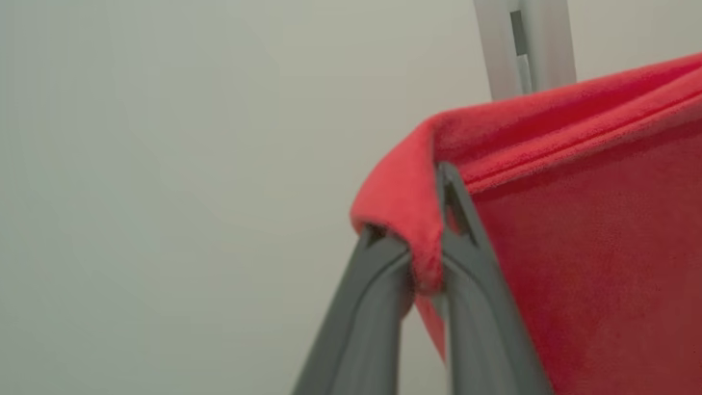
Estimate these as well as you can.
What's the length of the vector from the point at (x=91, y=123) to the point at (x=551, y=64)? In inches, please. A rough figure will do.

~15 inches

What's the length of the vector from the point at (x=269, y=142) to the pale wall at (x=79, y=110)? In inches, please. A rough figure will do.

~5 inches

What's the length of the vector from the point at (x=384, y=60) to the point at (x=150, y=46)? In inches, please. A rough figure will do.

~7 inches

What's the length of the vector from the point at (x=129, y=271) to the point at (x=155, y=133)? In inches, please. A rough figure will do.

~4 inches

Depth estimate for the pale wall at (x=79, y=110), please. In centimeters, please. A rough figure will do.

~36 centimeters

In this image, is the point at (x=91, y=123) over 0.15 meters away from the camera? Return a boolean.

true

